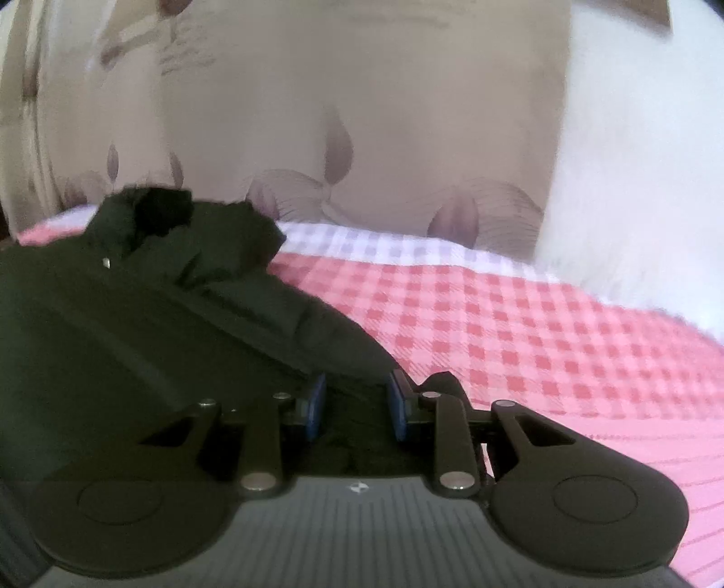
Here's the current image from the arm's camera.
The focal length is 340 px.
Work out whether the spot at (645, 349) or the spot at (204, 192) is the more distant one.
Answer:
the spot at (204, 192)
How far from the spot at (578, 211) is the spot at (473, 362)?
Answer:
about 8.8 inches
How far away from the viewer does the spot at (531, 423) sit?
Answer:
about 3.0 inches
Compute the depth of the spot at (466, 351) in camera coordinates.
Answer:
about 8.7 inches
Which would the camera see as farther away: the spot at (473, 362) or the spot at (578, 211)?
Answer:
the spot at (578, 211)
